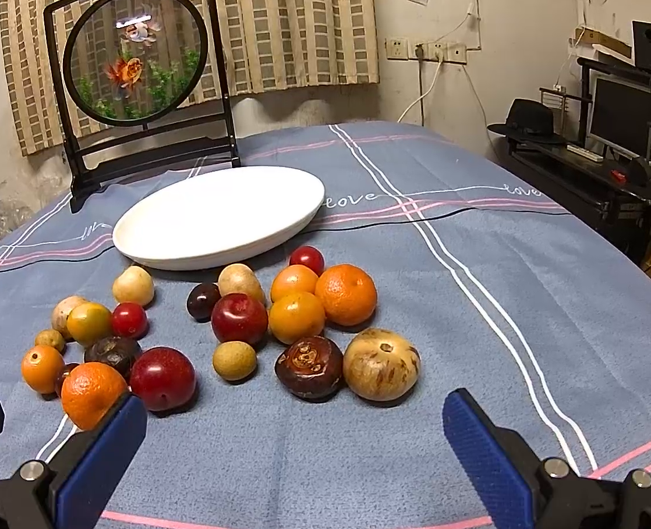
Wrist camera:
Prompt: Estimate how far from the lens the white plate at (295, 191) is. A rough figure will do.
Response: 18 inches

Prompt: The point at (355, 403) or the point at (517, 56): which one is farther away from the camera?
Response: The point at (517, 56)

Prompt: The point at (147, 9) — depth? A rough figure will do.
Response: 19 inches

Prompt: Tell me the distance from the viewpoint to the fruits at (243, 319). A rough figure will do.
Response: 9 inches

